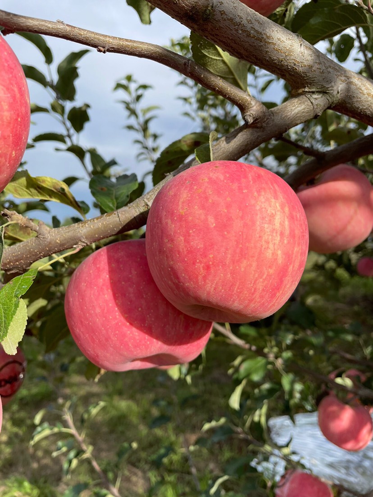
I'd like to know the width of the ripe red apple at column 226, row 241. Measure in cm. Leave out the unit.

8.3

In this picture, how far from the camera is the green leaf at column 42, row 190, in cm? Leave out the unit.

34.9

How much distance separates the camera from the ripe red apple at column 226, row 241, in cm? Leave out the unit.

25.9

